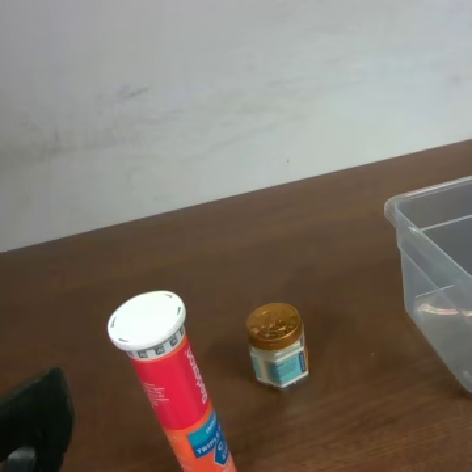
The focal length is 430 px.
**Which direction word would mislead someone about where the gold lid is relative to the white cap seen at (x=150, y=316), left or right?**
left

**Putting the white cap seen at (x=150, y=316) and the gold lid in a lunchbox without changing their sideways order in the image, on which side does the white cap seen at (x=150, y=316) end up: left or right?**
left

